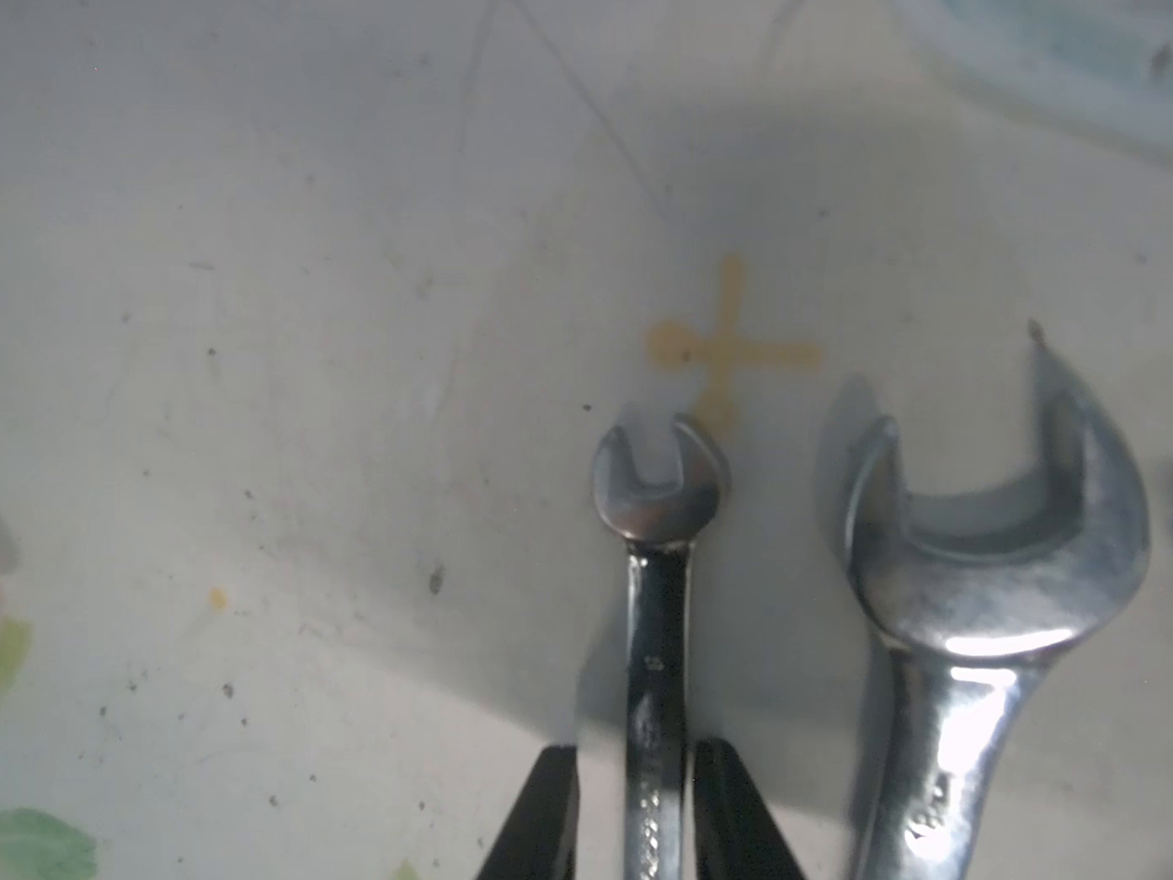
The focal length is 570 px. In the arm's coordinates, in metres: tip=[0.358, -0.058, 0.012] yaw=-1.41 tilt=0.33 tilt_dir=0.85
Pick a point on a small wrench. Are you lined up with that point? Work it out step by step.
Small wrench: at (658, 591)
Going straight down, the gripper lands at: (637, 748)
Gap right in the image ≈ 0.003 m
Gap up in the image ≈ 0.027 m
Image right, in the arm's axes = (cos(yaw), sin(yaw)) = (cos(-1.41), sin(-1.41)) = (0.160, -0.987)
Image up, in the arm's axes = (-sin(yaw), cos(yaw)) = (0.987, 0.160)
Move = gap right · image right + gap up · image up = 0.003 · (0.160, -0.987) + 0.027 · (0.987, 0.160) = (0.027, 0.001) m
Goal = tip + move = (0.358, -0.058) + (0.027, 0.001) = (0.385, -0.057) m
Length of the move = √(0.027² + 0.001²) = 0.027 m
Lined up (within 0.02 m)? 0.027 ≥ 0.02, so no
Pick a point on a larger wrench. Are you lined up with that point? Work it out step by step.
Larger wrench: at (973, 591)
Going straight down, the gripper lands at: (637, 748)
Gap right in the image ≈ 0.048 m
Gap up in the image ≈ 0.032 m
Image right, in the arm's axes = (cos(yaw), sin(yaw)) = (cos(-1.41), sin(-1.41)) = (0.160, -0.987)
Image up, in the arm's axes = (-sin(yaw), cos(yaw)) = (0.987, 0.160)
Move = gap right · image right + gap up · image up = 0.048 · (0.160, -0.987) + 0.032 · (0.987, 0.160) = (0.039, -0.042) m
Goal = tip + move = (0.358, -0.058) + (0.039, -0.042) = (0.397, -0.100) m
Length of the move = √(0.039² + (-0.042)²) = 0.057 m
Lined up (within 0.02 m)? 0.057 ≥ 0.02, so no
